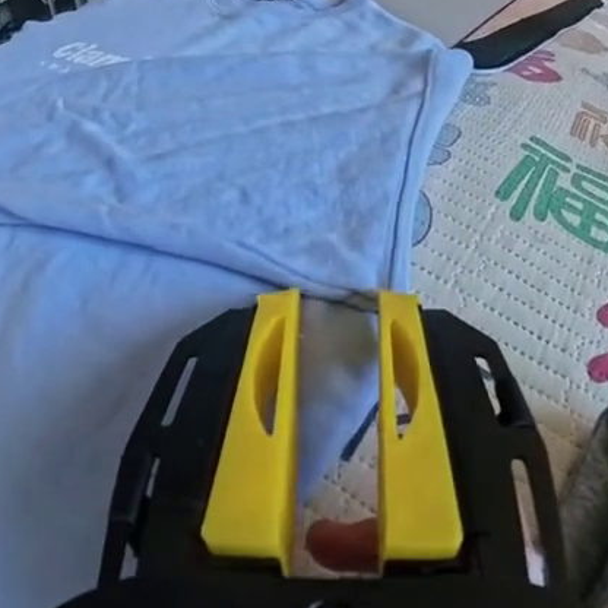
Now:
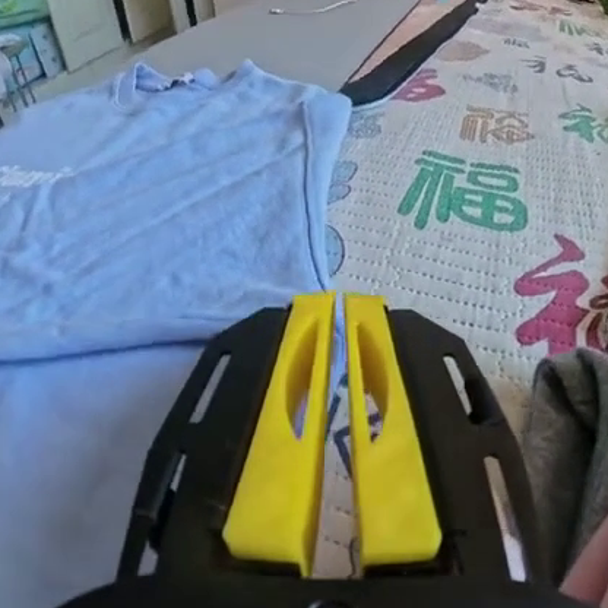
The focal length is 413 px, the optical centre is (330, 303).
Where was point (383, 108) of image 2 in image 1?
[496, 78]
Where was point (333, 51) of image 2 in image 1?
[451, 5]
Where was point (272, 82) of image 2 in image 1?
[384, 19]
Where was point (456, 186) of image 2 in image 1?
[559, 185]
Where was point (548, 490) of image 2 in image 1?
[580, 543]
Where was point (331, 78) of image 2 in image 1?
[446, 31]
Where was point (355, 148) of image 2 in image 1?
[461, 112]
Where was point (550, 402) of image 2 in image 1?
[606, 452]
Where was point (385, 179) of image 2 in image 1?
[487, 155]
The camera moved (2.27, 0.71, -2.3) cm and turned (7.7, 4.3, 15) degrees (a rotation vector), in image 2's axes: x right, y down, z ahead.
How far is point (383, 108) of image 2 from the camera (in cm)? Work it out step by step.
Same point in image 1: (496, 78)
Lens distortion: too large to triangulate
Estimated depth ≈ 42.0 cm
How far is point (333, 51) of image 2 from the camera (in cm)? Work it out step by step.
Same point in image 1: (451, 5)
Lens distortion: too large to triangulate
Estimated depth ≈ 56.8 cm
